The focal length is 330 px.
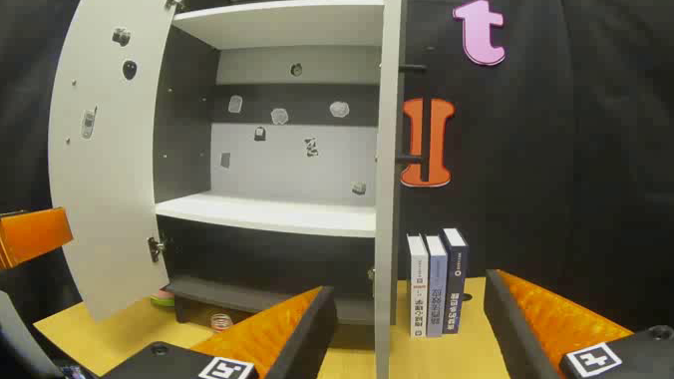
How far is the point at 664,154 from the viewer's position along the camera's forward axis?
19.84 inches

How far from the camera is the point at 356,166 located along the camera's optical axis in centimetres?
74.2

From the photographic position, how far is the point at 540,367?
6.5 centimetres

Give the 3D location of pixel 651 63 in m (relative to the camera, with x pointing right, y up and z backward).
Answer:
(0.885, 0.383, -0.488)

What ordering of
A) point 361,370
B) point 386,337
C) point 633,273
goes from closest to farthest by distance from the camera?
point 386,337
point 361,370
point 633,273

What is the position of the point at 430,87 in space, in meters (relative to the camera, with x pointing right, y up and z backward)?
(0.269, 0.340, -0.852)

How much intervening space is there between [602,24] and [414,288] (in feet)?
3.626

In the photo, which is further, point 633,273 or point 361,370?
point 633,273

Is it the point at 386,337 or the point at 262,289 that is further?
the point at 262,289

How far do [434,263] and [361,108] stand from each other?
16.90 inches

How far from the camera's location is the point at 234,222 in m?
0.537

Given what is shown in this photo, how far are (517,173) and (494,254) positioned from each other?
0.311m

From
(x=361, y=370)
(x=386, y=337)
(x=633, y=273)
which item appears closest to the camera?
(x=386, y=337)

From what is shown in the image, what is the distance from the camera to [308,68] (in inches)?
28.27

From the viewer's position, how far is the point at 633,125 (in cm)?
60.1

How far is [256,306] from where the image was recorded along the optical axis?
23.09 inches

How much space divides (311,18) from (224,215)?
448 millimetres

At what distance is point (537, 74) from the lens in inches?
31.76

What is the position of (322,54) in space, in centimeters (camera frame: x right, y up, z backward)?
(-4.7, 37.0, -70.9)

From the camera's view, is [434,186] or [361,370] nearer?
[361,370]

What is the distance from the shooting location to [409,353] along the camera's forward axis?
572 millimetres

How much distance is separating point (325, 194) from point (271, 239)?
20.6cm

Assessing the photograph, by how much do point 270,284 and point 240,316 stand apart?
0.145m
